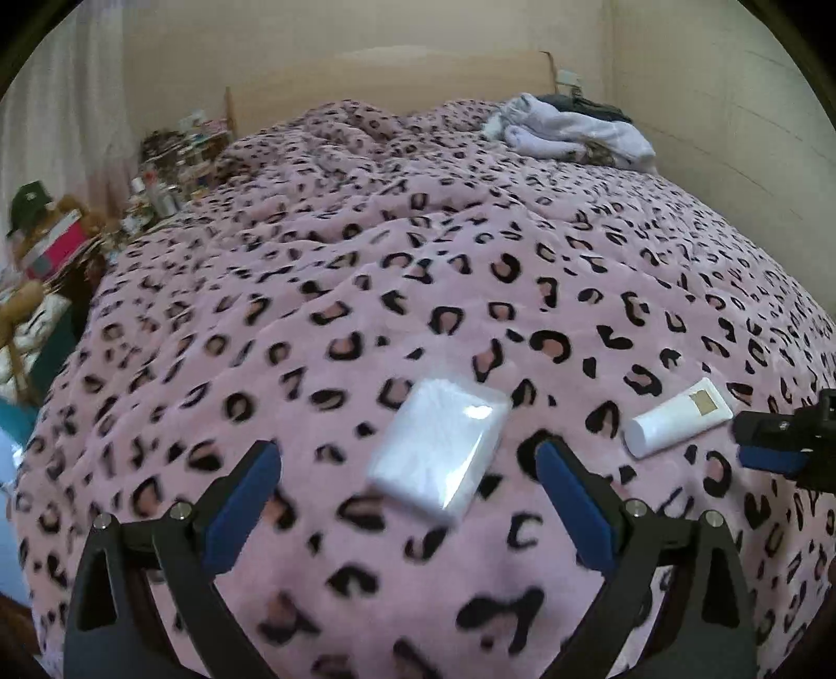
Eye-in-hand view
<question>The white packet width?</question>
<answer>Approx. 6.1 centimeters</answer>
